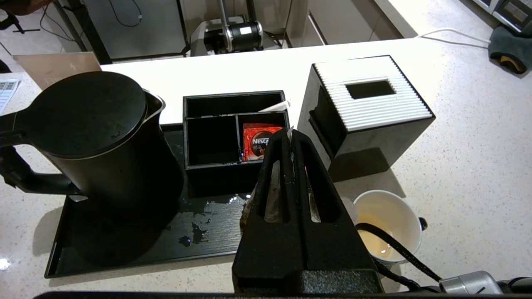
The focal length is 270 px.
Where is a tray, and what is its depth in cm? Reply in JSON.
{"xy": [194, 233], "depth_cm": 39.6}
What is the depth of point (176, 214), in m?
0.408
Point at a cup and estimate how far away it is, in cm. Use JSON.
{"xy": [383, 211], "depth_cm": 36.6}
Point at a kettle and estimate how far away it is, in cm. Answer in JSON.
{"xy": [87, 123], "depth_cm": 27.1}
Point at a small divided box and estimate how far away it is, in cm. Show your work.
Pixel: (217, 113)
Edges: (233, 93), (239, 191)
Apparent size = √((239 - 233)² + (191 - 93)²) = 98 px
Actual size ≈ 15.9 cm
Depth = focal length × actual size / apparent size = 270 × 15.9 / 98 = 43.8 cm
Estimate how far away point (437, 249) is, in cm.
41.8
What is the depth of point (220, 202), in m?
0.424
